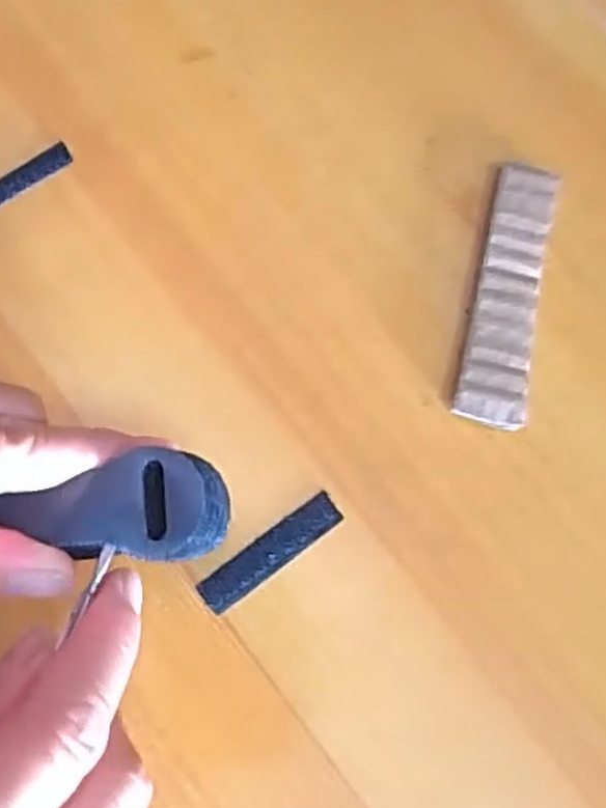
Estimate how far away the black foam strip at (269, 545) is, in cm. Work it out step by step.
Edges: (205, 603), (333, 503)
Real span ≈ 4.7 cm
Span in the image = √((333 - 205)² + (603 - 503)²) = 162 px
Focal length ≈ 790 px
Depth = focal length · real span / span in the image = 790 · 4.7 / 162 = 22.9 cm
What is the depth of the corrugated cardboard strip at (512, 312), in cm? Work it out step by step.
Edges: (532, 166), (486, 425)
Real span ≈ 8.1 cm
Span in the image = √((532 - 486)² + (425 - 166)²) = 263 px
Depth = focal length · real span / span in the image = 790 · 8.1 / 263 = 24.3 cm
